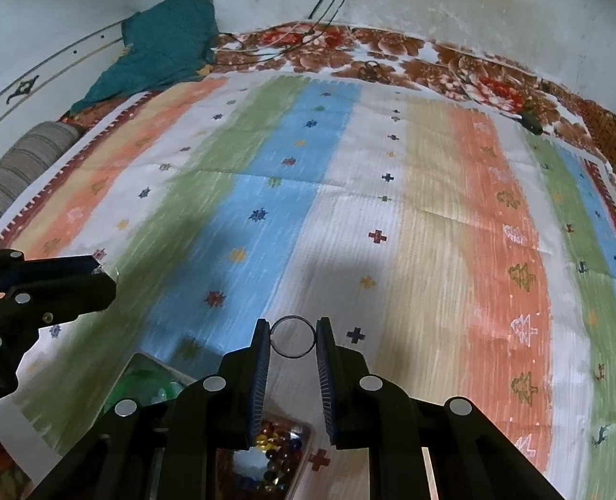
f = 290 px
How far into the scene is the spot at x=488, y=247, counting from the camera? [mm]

Somewhere near 307 millimeters.

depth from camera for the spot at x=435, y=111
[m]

Roughly 0.520 meters.

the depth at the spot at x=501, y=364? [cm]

Approximately 22.5 centimeters.

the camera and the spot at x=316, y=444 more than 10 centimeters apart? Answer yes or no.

yes

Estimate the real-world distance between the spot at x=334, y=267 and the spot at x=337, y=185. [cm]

Roughly 12.7 centimeters in a straight line.

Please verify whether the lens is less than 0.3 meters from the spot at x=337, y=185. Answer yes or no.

no

